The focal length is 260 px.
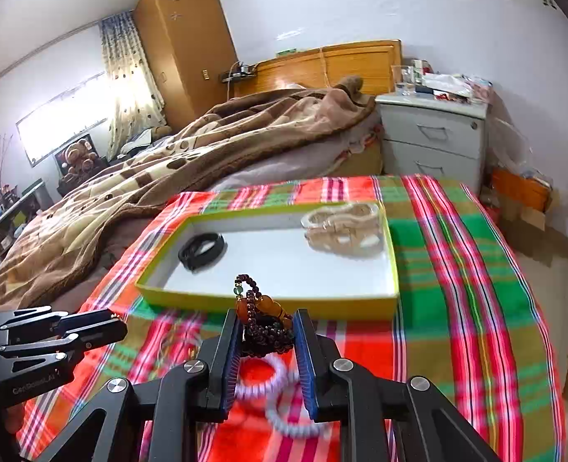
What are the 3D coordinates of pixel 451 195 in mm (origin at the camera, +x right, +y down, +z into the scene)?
(260, -60, 334)

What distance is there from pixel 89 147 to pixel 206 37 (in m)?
1.429

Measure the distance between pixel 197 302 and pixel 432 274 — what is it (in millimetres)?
241

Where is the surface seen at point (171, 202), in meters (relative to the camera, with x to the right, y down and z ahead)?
(-0.241, -0.064, 0.512)

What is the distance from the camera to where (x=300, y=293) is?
0.810ft

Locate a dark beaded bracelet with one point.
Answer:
(265, 327)

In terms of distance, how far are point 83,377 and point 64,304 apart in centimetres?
34.4

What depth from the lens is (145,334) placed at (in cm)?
23.3

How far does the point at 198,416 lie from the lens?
2.35 inches

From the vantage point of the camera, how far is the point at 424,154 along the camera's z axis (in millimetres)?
773

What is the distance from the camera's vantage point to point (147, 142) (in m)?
2.073

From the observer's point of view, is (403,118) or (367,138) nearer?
(403,118)

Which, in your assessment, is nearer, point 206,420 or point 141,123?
point 206,420

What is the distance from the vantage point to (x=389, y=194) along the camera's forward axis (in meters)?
0.367

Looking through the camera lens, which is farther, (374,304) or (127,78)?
(127,78)

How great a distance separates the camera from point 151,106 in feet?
6.988

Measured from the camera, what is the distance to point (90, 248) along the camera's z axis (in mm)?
494

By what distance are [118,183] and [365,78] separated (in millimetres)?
1309
